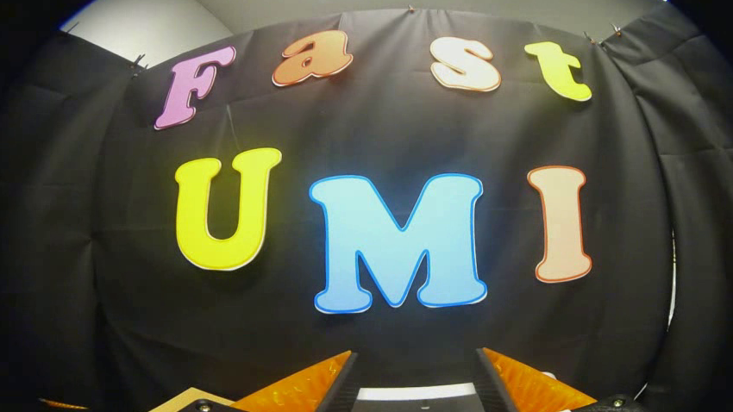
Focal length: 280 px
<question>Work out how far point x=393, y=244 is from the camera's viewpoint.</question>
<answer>51.9 cm</answer>
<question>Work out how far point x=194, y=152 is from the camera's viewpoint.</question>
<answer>62.0 cm</answer>
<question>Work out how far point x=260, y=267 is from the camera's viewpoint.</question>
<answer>54.9 cm</answer>
